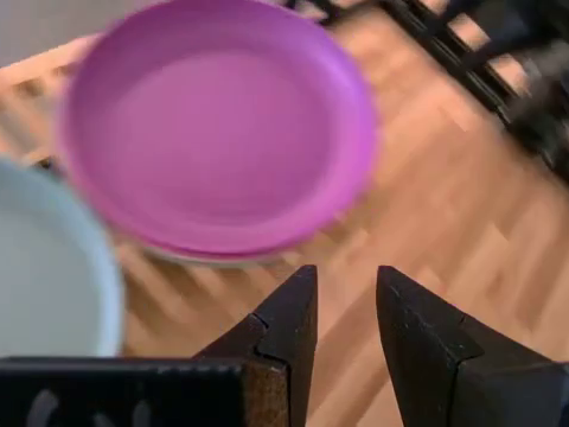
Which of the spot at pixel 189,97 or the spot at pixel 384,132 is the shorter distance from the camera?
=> spot at pixel 189,97
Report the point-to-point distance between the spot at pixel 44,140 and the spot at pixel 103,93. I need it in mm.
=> 238
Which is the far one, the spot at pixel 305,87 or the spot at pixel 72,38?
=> spot at pixel 72,38
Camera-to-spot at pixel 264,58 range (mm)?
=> 288
